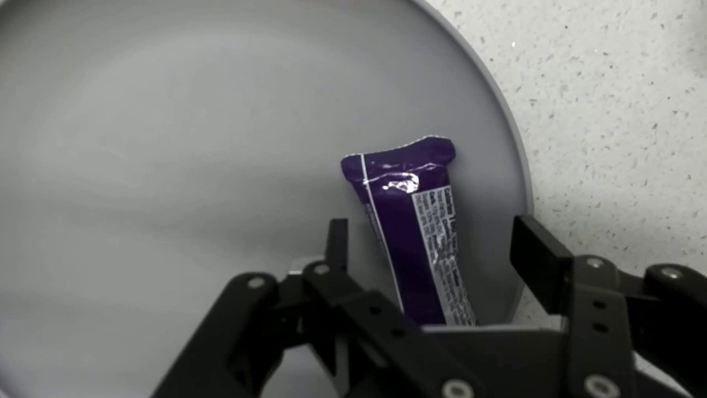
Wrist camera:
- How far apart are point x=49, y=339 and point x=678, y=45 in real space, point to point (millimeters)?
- Somewhere around 327 millimeters.
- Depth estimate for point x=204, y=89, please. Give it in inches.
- I'd estimate 6.7 inches.
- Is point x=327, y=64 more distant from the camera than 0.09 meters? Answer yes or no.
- yes
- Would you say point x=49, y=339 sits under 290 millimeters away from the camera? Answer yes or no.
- yes
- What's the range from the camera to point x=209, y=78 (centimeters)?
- Around 16.9 centimeters.
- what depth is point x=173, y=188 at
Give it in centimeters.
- Close to 18.1 centimeters.
